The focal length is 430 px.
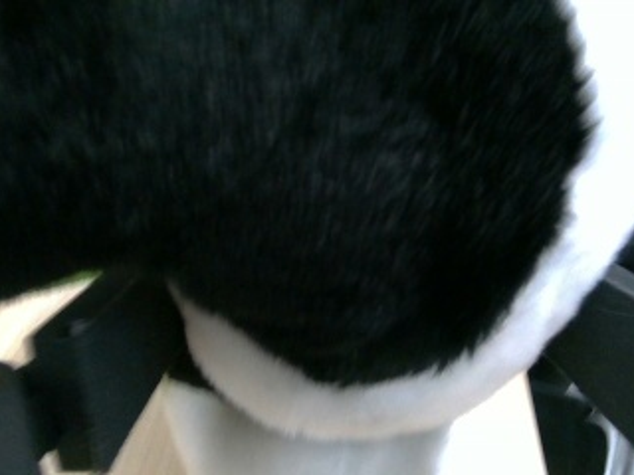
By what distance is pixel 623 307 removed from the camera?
0.086 metres

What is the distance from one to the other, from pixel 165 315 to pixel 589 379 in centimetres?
10.0

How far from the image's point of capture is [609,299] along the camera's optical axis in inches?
3.50

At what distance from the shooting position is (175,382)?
0.117 metres

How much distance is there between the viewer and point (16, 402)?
0.224 ft

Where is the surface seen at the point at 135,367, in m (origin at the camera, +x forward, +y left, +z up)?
(0.092, 0.039, -0.028)

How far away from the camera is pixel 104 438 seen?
8.0 cm

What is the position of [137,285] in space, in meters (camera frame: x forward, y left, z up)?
(0.092, 0.039, -0.010)

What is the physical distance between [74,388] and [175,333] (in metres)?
0.034

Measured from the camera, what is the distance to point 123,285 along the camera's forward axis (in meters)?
0.090

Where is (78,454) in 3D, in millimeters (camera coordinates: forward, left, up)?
(78, 44, -40)

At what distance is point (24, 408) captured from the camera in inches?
2.68

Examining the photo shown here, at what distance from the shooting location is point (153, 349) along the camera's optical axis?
0.324 feet

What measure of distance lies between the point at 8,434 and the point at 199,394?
5.6cm

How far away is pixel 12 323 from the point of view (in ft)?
0.692
